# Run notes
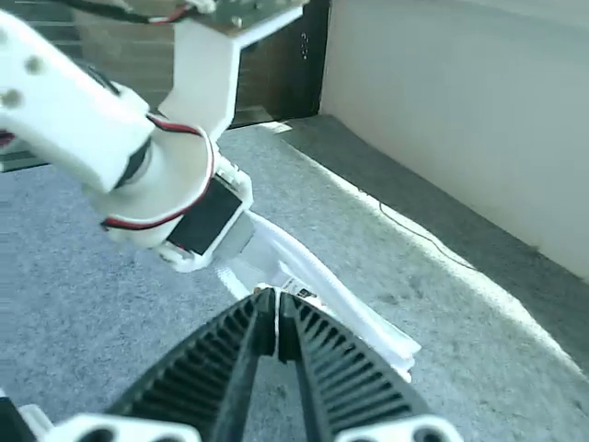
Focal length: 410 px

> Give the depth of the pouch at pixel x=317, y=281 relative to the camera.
~20.7 centimeters
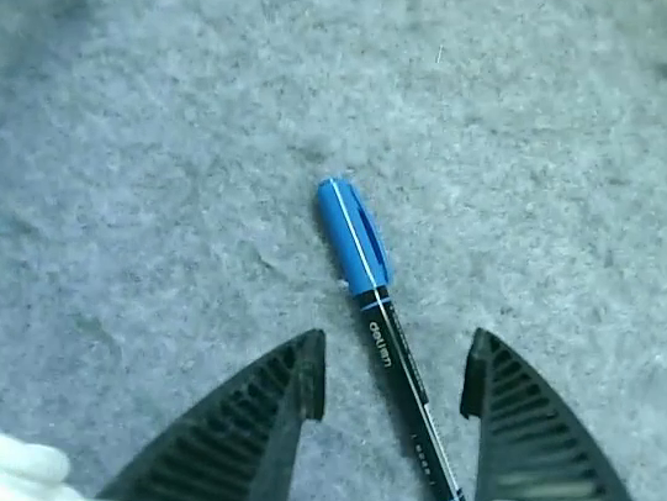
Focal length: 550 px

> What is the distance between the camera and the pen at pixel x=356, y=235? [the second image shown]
~18.5 centimeters
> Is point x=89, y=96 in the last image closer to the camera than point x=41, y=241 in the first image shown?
yes
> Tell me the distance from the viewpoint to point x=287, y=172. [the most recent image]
~20.0 centimeters
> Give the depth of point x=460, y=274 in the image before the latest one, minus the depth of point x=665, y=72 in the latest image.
23.9 centimeters
